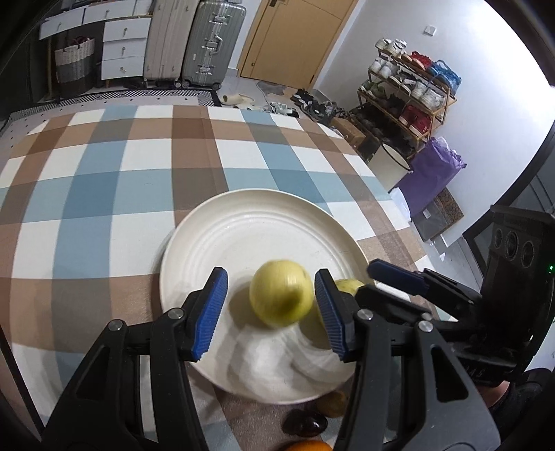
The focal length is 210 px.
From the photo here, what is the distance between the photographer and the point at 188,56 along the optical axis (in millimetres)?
1276

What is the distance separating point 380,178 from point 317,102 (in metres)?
1.212

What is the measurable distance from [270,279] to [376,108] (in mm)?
2010

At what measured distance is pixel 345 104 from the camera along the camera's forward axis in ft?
6.926

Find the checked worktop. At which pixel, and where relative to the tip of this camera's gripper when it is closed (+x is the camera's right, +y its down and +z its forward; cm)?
(103, 180), offset (-21.9, -8.2, 8.2)

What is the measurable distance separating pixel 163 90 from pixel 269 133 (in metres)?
1.637

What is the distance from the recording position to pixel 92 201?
0.191 meters

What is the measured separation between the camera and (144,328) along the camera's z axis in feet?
0.213

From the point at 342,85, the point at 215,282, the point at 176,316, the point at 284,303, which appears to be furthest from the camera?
the point at 342,85

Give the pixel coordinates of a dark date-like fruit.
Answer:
(305,421)

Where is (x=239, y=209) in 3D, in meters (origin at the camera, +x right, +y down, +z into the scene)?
(-0.037, -0.009, 0.244)

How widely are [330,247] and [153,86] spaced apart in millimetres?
1971

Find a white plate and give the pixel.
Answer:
(263,222)

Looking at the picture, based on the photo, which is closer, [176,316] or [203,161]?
[176,316]

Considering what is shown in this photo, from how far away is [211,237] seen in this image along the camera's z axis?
21.8cm

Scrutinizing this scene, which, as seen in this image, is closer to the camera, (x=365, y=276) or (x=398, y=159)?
(x=365, y=276)

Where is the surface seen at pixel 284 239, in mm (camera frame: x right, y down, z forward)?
(15, 27, 252)

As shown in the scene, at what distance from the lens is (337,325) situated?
74 millimetres

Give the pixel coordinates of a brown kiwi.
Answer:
(331, 404)

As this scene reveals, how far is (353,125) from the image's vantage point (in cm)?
165.0

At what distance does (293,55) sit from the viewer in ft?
6.368
